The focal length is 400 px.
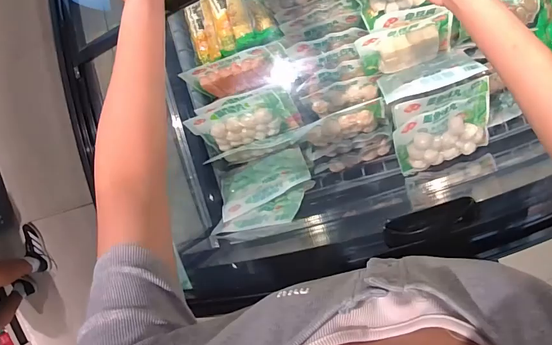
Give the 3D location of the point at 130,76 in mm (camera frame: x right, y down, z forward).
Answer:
(-151, -97, 382)

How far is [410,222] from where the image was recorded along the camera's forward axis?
45.9 centimetres

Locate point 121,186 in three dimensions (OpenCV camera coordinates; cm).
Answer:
(-14.2, 1.5, 34.6)

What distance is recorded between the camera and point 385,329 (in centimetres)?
24.5

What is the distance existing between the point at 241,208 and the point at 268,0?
422mm

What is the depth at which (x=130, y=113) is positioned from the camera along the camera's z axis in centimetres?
37.3

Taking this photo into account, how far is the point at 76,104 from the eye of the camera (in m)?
0.573

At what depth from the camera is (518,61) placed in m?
0.295

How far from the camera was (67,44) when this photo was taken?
561 millimetres

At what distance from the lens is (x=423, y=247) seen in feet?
1.551

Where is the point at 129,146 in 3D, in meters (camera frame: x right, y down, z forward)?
(-0.141, -0.023, 0.363)

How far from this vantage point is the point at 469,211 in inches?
17.23

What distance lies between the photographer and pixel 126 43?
0.389 metres
